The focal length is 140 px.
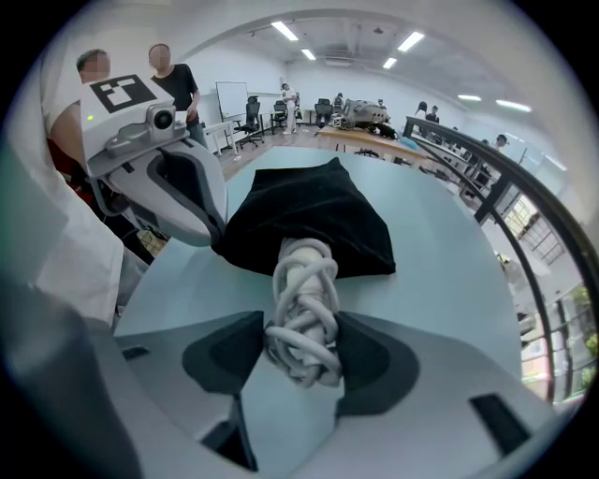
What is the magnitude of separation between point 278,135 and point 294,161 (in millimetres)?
4859

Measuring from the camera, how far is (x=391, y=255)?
0.201 meters

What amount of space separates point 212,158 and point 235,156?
133.85 inches

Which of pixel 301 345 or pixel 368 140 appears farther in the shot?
pixel 368 140

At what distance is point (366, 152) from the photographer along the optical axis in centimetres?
237.3

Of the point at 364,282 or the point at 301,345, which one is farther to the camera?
the point at 364,282

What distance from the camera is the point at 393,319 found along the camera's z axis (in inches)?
6.06

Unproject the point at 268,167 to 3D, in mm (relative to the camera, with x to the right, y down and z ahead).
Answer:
(-101, -234, 412)

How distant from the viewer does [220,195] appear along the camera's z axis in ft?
0.349

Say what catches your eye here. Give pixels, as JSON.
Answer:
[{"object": "cloth bag", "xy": [319, 211]}, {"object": "hair dryer", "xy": [301, 271]}, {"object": "smooth light blue counter", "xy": [440, 281]}]

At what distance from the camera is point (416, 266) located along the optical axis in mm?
202

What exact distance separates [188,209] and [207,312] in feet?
0.486

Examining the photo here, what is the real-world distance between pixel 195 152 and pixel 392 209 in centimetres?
37.0

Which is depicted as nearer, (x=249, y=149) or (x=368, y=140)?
(x=368, y=140)

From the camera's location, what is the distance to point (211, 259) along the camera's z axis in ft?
0.693

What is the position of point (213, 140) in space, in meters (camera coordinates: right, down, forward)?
(-1.874, -2.199, 2.401)

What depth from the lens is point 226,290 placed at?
0.594 ft

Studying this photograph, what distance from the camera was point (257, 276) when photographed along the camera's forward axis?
195 mm
